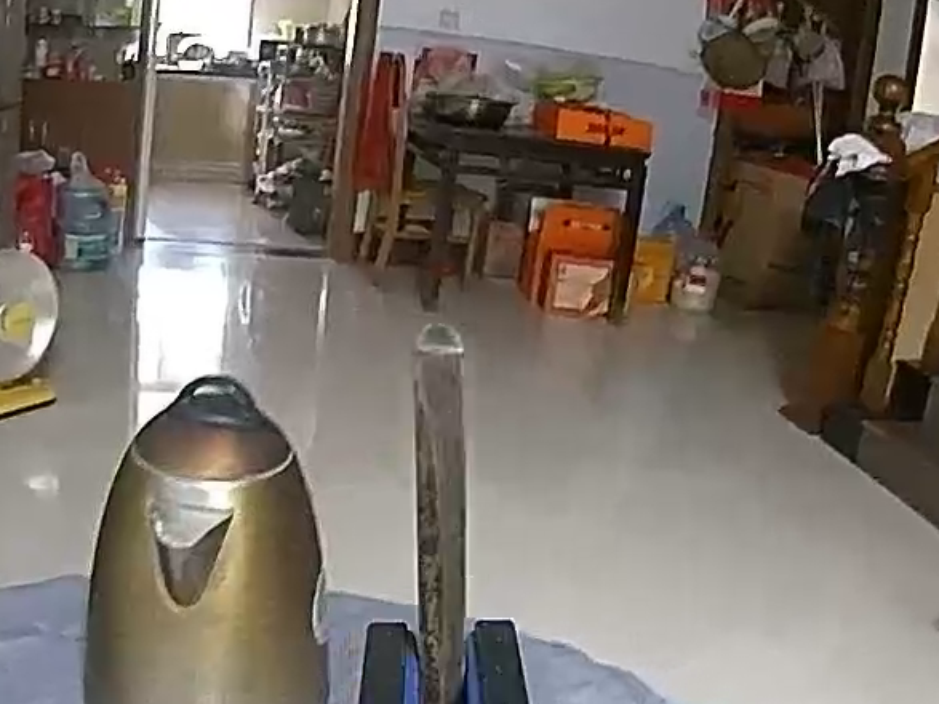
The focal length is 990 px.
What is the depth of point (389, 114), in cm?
432.7
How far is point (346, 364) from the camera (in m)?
3.221
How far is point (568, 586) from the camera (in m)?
2.023
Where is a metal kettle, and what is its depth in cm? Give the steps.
Position in the image: (207, 660)
Endpoints: (90, 580), (322, 580)
Size in pixels = 322 - 90 = 232 px
Physical size ≈ 13.5 cm
Depth = focal length * physical size / size in pixels = 990 * 13.5 / 232 = 57.6 cm
